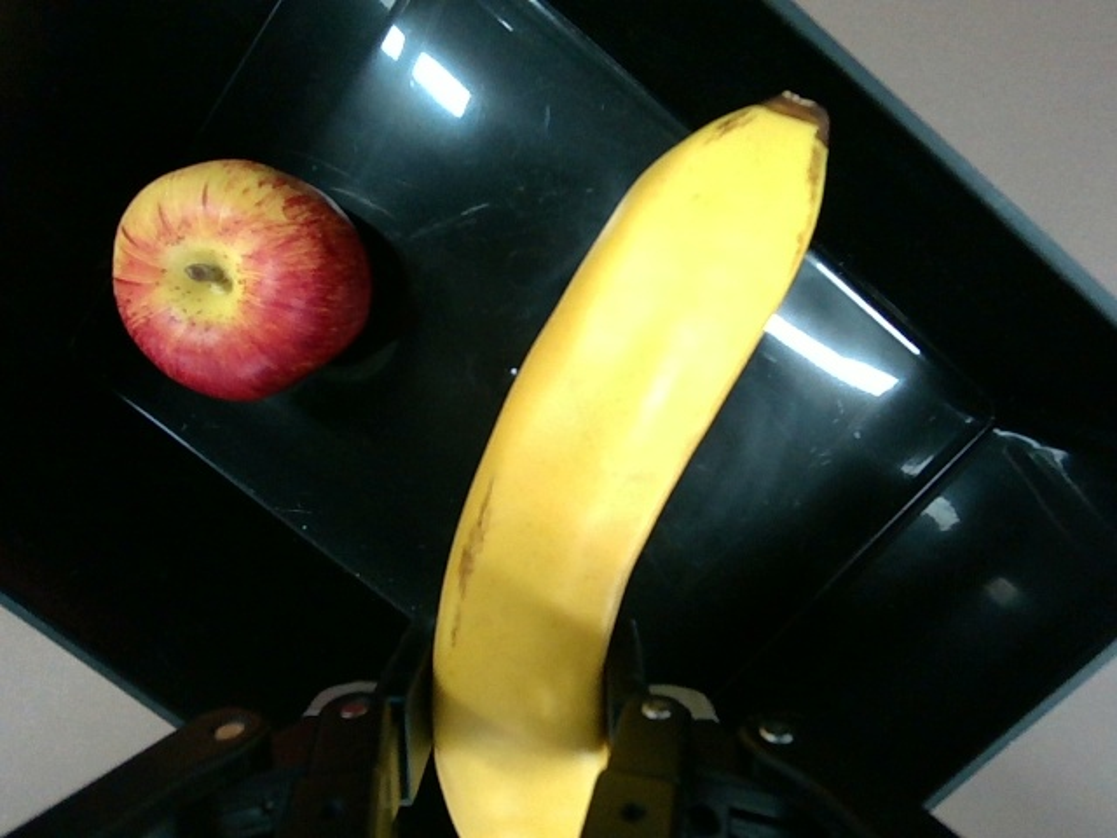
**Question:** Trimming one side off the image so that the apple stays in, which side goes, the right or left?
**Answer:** right

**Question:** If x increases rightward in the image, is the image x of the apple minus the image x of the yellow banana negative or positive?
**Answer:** negative

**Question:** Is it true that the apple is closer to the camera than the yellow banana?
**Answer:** no

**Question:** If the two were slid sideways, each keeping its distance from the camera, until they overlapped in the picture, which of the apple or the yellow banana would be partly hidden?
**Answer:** the apple

